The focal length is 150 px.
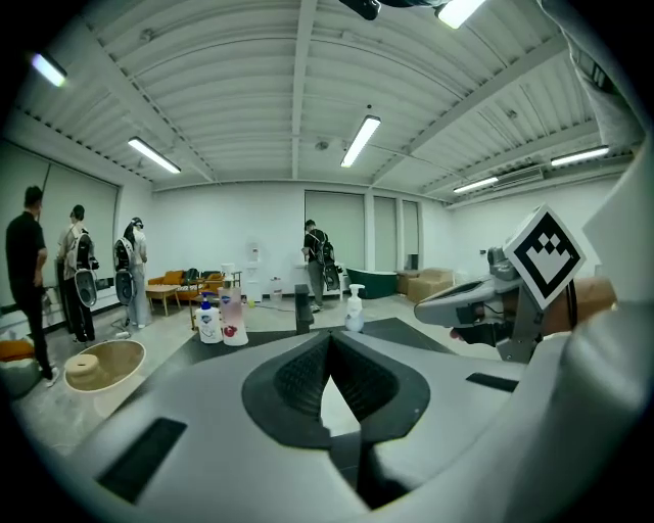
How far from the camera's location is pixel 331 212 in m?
3.659

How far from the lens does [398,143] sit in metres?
2.135

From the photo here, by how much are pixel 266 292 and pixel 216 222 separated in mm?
1978

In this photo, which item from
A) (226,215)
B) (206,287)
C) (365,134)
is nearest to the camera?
(365,134)

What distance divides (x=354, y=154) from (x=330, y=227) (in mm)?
1802

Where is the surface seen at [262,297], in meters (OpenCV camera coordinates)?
(-1.441, 0.873, 3.186)

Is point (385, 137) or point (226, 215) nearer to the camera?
point (385, 137)

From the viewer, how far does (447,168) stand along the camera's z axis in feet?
8.588

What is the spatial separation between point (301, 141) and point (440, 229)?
4631mm

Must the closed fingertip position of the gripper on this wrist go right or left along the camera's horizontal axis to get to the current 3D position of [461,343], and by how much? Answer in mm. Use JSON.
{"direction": "right", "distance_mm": 1590}

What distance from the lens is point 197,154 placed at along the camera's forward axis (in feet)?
6.587

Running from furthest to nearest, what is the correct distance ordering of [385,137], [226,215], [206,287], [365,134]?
[226,215] → [206,287] → [385,137] → [365,134]

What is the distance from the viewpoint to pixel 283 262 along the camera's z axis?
337.9cm

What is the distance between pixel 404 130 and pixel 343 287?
3.234 m

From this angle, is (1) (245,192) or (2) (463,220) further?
(2) (463,220)

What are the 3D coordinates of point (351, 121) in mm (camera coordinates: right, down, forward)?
(319, -1902, 1718)

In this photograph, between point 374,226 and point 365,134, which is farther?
point 374,226

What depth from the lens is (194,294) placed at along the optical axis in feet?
7.884

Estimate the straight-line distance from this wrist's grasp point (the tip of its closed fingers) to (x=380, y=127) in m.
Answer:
2.705

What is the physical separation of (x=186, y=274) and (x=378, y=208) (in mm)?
4976

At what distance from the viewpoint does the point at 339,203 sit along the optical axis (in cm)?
369.6

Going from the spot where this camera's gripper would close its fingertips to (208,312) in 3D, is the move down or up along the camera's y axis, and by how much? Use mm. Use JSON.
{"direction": "down", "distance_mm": 111}

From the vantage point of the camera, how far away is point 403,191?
3.750 m

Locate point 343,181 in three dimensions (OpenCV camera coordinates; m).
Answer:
(0.372, -1.801, 3.400)

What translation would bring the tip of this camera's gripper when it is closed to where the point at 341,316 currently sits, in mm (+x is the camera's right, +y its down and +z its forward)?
(219, 903, 2332)

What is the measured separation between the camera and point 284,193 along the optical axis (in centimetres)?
334.3

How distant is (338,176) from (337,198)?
544mm
